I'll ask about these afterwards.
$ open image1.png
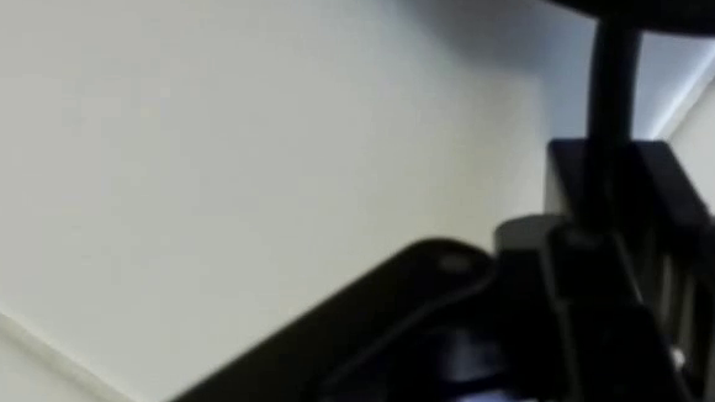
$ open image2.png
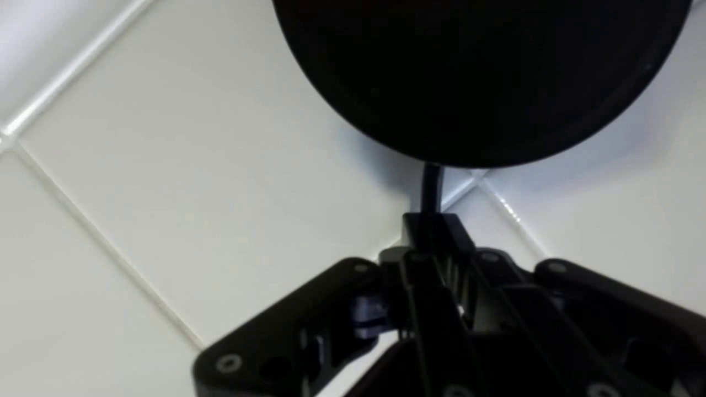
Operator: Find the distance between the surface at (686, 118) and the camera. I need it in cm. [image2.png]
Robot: 17.5
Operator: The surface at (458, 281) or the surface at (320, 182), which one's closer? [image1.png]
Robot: surface at (458, 281)
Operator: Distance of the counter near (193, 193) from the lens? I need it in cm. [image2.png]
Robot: 19.0
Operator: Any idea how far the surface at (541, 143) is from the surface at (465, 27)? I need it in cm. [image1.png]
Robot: 2.9
